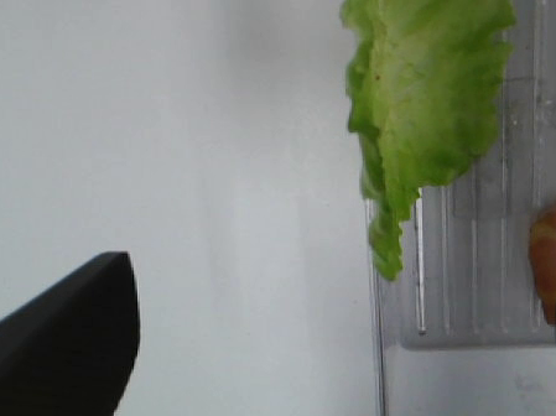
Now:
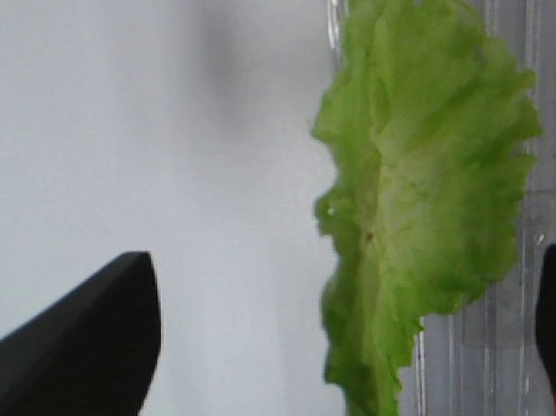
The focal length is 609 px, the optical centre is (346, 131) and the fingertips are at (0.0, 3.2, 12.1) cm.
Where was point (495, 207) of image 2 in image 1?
[479, 89]
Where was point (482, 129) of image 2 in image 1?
[467, 20]
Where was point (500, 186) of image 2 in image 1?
[483, 71]
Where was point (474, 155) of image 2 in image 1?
[461, 43]
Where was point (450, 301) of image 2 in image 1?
[442, 174]
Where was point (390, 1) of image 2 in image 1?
out of view
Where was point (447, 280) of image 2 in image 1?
[439, 155]
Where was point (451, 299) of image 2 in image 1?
[443, 172]
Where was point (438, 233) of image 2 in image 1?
[432, 111]
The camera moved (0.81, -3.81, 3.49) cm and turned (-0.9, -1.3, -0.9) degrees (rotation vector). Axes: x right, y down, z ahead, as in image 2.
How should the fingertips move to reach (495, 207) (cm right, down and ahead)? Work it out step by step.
Same point in image 1: (479, 89)
Lens distortion: small
With the camera's turn undone = (479, 89) rotated by (0.9, 1.3, 0.9) degrees = (494, 81)
Parallax in y = 81 - 207 = -126 px
Pixels from centre = 81 - 131 = -50 px
Depth = (focal length * move down - pixels from centre * move ahead) / parallax = (609 * (-3.81) - (-50) * 3.49) / (-126) = (-2320.29 - (-174.5)) / (-126) = -2145.79 / (-126) = 17.0 cm
Right of the camera = (x - centre x) * depth / focal length = (495 - 346) * 17.0 / 609 = 4.2 cm
Down from the camera = (y - centre y) * depth / focal length = (207 - 131) * 17.0 / 609 = 2.1 cm
From the fingertips = (right, down, depth) - fingertips = (4.2, 2.1, 17.0) - (0.0, 3.2, 12.1) = (4.2, -1.1, 4.9) cm
Would closing now pinch that exact spot? no
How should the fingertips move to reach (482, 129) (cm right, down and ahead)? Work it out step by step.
Same point in image 1: (467, 20)
Lens distortion: small
With the camera's turn undone = (467, 20) rotated by (0.9, 1.3, 0.9) degrees = (484, 12)
Parallax in y = 12 - 129 = -117 px
Pixels from centre = 12 - 131 = -119 px
Depth = (focal length * move down - pixels from centre * move ahead) / parallax = (609 * (-3.81) - (-119) * 3.49) / (-117) = (-2320.29 - (-415.31)) / (-117) = -1904.98 / (-117) = 16.3 cm
Right of the camera = (x - centre x) * depth / focal length = (482 - 346) * 16.3 / 609 = 3.6 cm
Down from the camera = (y - centre y) * depth / focal length = (129 - 131) * 16.3 / 609 = -0.1 cm
From the fingertips = (right, down, depth) - fingertips = (3.6, -0.1, 16.3) - (0.0, 3.2, 12.1) = (3.6, -3.3, 4.2) cm
Would closing now pinch that exact spot? no
